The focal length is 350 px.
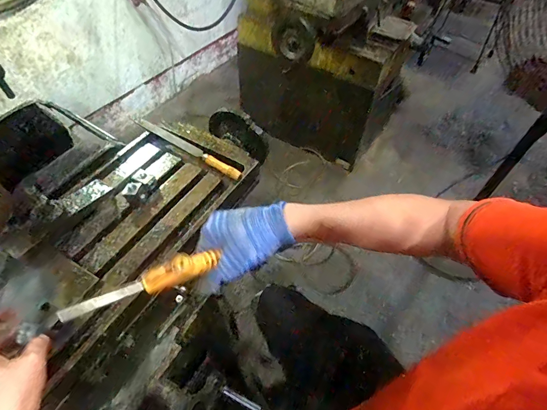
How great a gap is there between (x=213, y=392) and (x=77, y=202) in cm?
39.6

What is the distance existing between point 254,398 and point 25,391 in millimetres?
409

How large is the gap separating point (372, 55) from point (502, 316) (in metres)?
1.421

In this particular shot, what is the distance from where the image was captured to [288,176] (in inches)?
78.23

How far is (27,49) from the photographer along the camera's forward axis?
1.446 m

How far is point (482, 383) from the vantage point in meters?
0.236

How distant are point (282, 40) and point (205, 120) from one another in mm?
1045

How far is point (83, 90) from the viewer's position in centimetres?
173.6

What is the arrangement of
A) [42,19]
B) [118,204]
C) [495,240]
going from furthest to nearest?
[42,19], [118,204], [495,240]

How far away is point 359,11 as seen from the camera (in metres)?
1.258

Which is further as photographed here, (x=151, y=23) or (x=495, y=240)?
(x=151, y=23)

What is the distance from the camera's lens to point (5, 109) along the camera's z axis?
1487 millimetres

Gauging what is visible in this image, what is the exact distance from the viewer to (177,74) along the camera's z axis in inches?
88.23

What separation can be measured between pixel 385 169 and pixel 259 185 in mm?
726

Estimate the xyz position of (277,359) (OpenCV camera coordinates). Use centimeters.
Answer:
(0.7, 29.9, 66.9)

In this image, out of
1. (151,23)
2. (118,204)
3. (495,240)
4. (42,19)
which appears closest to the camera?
(495,240)

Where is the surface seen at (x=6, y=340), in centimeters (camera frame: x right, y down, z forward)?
(-28.1, 14.2, 36.5)

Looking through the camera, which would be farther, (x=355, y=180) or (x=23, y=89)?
(x=355, y=180)

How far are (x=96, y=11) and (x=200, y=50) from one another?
0.838m

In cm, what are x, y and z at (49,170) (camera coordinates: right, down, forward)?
(-38.3, -5.9, 59.3)

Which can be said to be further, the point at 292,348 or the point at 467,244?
the point at 292,348

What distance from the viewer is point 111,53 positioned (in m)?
1.766

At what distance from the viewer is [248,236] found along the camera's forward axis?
0.366 metres
